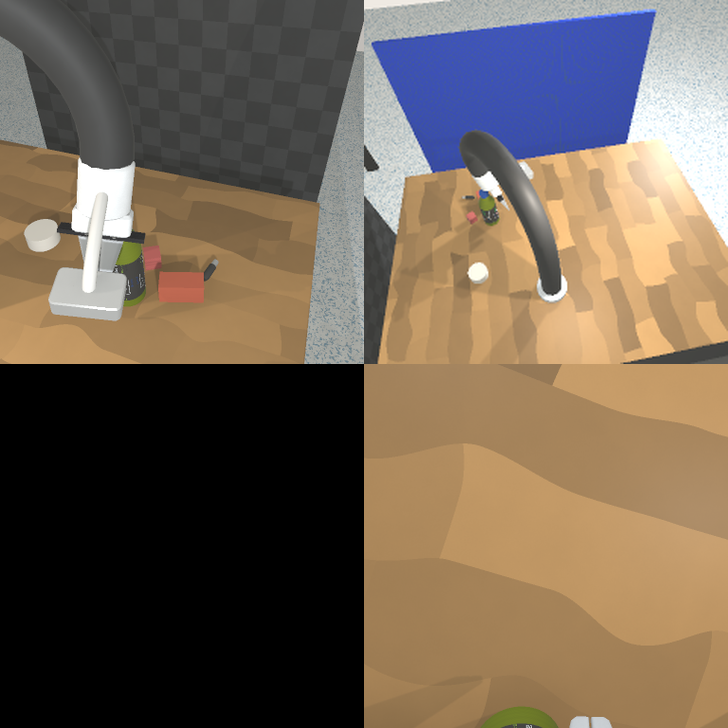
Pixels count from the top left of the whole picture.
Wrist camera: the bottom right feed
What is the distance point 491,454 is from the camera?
0.533 ft

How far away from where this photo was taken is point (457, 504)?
6.44 inches

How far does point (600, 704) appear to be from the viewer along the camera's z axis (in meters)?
0.182

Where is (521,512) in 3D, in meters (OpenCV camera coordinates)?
(-0.013, -0.018, 0.167)

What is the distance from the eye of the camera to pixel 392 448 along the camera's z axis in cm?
15.8

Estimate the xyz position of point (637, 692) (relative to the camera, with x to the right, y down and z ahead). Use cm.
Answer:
(5.7, 9.2, 18.3)

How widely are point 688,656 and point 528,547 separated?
0.122 metres

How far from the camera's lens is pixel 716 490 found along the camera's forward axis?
0.572 ft

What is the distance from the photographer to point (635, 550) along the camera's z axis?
6.85 inches

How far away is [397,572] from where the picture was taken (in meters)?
0.165

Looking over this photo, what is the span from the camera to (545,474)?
0.166m

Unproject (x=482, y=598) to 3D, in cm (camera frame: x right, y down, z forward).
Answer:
(-3.5, 2.9, 17.0)

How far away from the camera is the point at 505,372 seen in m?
0.159

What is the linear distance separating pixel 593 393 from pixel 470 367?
6.5 centimetres
